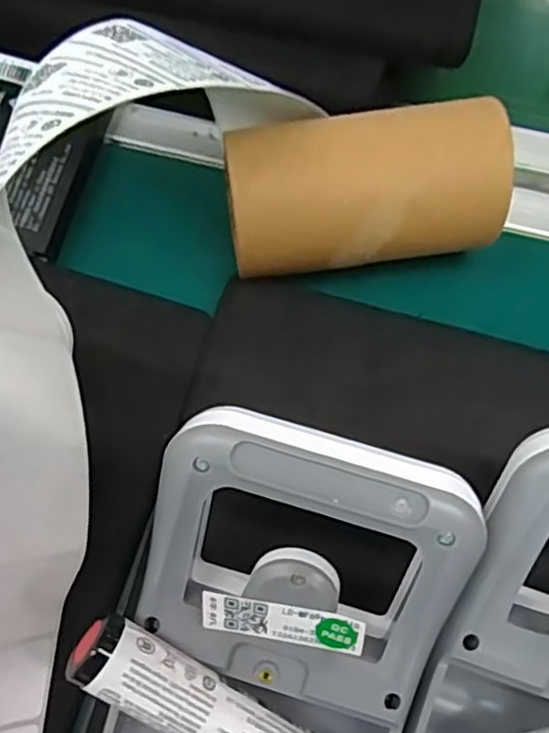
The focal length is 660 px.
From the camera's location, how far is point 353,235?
21.5cm

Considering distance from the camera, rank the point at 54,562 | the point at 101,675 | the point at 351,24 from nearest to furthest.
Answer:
the point at 101,675 → the point at 54,562 → the point at 351,24

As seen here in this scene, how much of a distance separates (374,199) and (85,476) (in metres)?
0.117

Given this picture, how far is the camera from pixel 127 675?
0.138 m

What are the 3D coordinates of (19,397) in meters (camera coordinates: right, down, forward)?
(-0.055, 0.007, 0.141)

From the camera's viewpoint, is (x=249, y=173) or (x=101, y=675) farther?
(x=249, y=173)

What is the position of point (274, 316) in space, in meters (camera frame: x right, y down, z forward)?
(0.000, -0.014, 0.225)

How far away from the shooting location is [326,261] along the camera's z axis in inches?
8.66

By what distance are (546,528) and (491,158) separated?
0.112 m

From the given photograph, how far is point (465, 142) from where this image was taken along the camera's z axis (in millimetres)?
211

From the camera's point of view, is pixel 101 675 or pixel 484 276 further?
pixel 484 276

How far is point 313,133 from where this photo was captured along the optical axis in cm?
20.9

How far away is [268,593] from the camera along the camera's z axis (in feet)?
0.480

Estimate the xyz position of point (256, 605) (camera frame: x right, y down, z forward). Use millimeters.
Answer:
(-4, 57, 150)

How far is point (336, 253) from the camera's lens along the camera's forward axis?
8.59 inches

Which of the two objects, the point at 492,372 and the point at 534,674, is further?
the point at 492,372

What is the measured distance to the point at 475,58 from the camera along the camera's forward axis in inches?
11.88

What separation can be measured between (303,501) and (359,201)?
3.98 inches

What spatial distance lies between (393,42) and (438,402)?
0.113 m

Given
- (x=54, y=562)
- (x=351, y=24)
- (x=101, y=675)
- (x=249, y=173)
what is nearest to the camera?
(x=101, y=675)

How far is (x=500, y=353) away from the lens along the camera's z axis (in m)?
0.224

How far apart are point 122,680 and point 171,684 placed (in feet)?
0.038

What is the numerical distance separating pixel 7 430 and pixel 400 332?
132 mm
